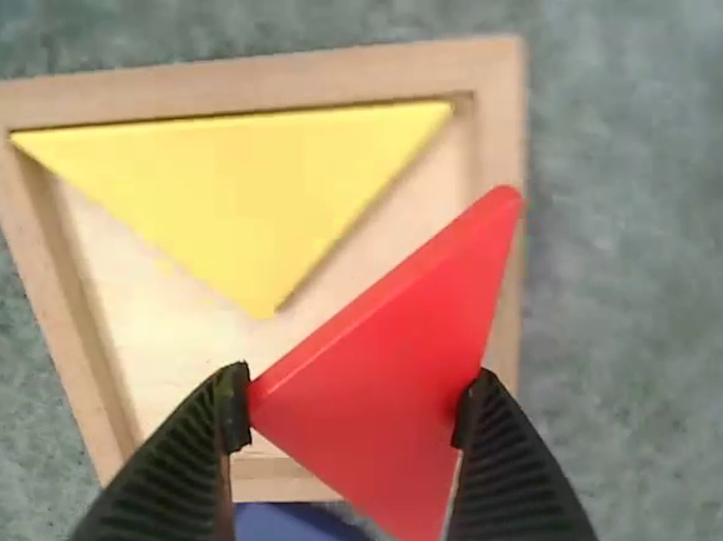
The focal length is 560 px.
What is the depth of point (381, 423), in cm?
13.0
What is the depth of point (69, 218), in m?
0.142
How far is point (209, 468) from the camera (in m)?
0.095
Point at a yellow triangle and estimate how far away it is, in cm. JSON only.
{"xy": [243, 187], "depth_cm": 13.3}
